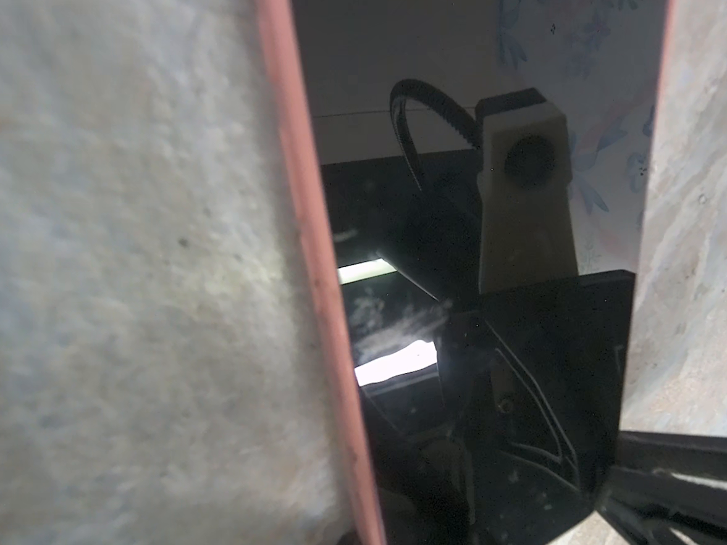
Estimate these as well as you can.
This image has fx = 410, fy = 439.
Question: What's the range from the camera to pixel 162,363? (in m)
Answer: 0.065

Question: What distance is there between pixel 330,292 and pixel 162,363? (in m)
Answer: 0.027

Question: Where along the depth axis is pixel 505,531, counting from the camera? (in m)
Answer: 0.095

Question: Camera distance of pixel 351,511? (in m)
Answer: 0.089

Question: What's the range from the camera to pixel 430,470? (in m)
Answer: 0.083

